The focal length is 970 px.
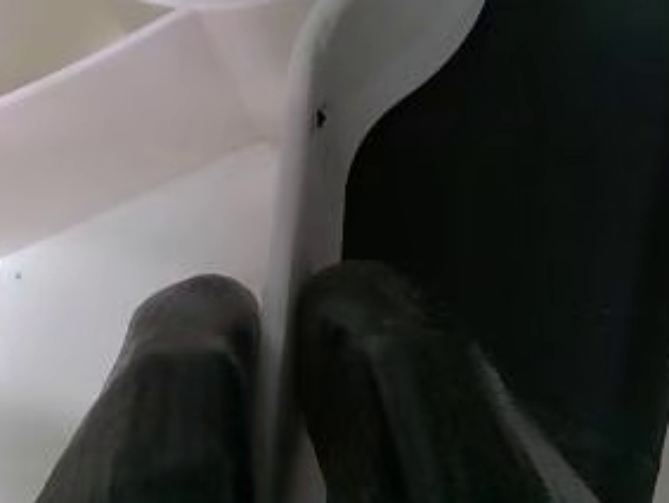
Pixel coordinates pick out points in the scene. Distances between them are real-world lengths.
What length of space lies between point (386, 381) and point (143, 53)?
2.73 inches

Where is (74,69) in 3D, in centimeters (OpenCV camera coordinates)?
(-3.5, -2.5, 12.8)

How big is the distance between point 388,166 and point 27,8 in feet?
0.208

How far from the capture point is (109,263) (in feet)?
0.489

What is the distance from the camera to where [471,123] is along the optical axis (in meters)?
0.143

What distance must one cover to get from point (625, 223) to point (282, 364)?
6.5cm

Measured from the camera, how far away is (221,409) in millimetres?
71

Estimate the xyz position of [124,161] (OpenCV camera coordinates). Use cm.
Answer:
(-3.2, -1.4, 14.4)

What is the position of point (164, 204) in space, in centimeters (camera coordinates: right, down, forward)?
(-2.7, -0.7, 14.9)

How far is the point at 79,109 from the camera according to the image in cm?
13.3

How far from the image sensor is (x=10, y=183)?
14.2cm

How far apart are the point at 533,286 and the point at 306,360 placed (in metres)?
0.053

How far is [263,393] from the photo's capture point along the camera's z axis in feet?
0.291

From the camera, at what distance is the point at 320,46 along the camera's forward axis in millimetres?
114

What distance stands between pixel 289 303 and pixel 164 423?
0.031 meters

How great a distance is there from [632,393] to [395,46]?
5.6cm

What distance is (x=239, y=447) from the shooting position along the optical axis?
70mm

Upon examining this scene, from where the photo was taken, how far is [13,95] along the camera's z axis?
0.129 m
